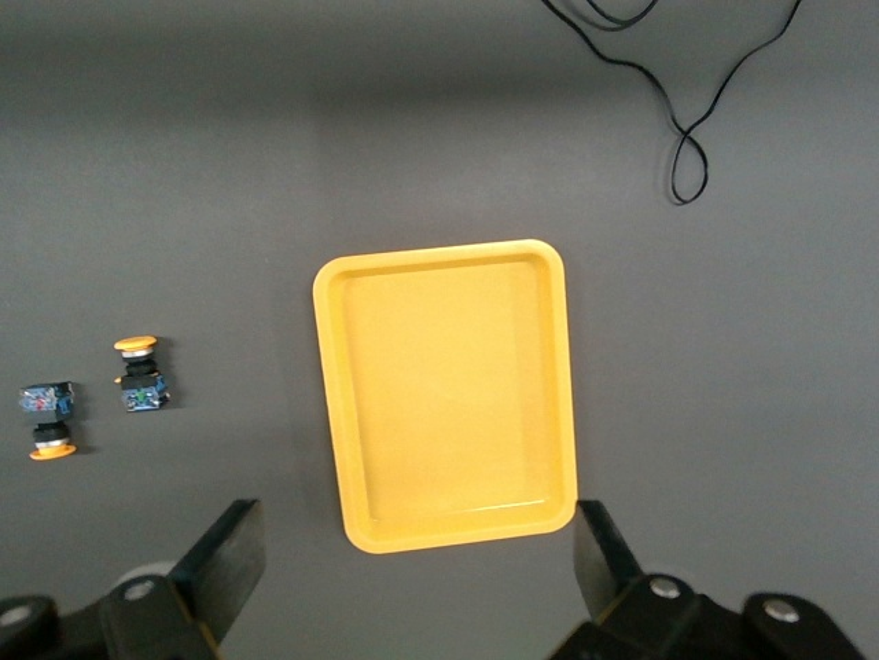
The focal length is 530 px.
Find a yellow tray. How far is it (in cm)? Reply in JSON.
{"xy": [444, 340], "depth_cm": 59.7}
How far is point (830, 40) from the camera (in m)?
0.578
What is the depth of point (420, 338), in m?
0.595
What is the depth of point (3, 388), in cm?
58.0
